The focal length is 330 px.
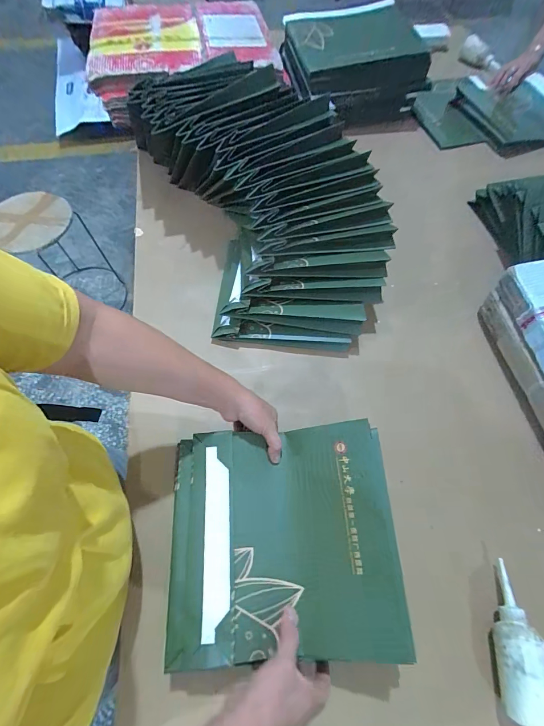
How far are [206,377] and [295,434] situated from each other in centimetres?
16.7

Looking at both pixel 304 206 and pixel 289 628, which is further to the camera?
pixel 304 206

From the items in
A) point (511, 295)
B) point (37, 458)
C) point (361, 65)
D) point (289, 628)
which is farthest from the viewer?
point (361, 65)

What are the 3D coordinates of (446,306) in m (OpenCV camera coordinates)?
(0.356, -0.115, 0.677)

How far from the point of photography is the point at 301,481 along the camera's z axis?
47.9cm

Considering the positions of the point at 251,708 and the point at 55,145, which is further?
the point at 55,145

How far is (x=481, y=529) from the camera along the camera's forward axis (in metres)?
0.526

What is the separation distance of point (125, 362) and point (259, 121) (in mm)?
536

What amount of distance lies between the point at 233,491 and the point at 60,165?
1990 millimetres

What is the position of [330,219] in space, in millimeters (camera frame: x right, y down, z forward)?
(107, -262, 604)

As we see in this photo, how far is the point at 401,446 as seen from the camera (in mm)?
588

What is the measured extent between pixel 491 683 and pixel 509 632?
0.264ft

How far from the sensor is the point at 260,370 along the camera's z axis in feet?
2.075

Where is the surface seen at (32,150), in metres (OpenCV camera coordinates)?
(-1.262, -1.118, 1.742)

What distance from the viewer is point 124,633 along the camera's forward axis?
0.439 metres

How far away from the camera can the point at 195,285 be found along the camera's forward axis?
72.1 cm

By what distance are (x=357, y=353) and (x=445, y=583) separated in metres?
0.393

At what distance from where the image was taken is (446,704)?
42.6cm

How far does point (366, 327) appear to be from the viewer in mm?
660

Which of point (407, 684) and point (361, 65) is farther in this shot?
point (361, 65)

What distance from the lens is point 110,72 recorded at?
79.5 centimetres

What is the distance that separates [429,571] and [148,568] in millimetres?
432

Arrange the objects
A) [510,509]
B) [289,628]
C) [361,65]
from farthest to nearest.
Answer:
[361,65]
[510,509]
[289,628]
